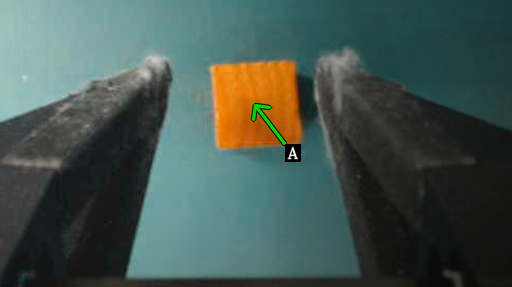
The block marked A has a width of 0.024 meters.
